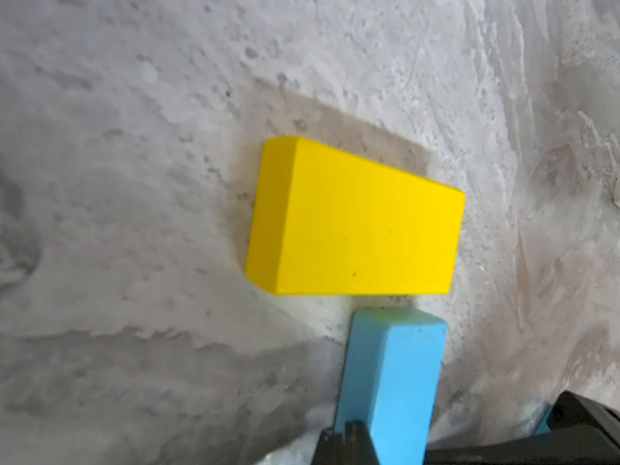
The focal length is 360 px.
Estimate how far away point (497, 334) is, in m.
0.163
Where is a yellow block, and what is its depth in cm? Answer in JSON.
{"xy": [354, 224], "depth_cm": 8.1}
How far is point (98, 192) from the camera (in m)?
0.063
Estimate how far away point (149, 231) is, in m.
0.069
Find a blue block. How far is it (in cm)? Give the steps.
Pixel: (397, 337)
Opposite edges: (337, 410), (429, 428)
Size in pixels = √((429 − 337)² + (428 − 410)²) = 94 px
Actual size ≈ 2.6 cm
Distance from the camera = focal length × actual size ÷ size in pixels = 360 × 2.6 ÷ 94 = 10.0 cm
